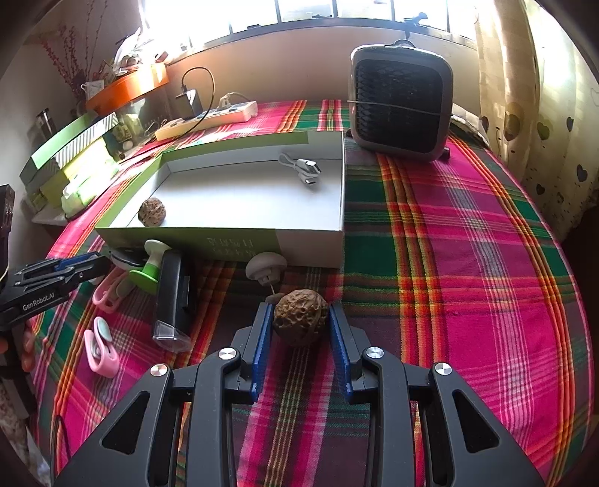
Question: Hey, how wide's the walnut located at column 300, row 315 (millimeters)?
Answer: 26

Question: Please identify which of the dark heater and the walnut located at column 300, row 315 is nearest the camera.
Answer: walnut

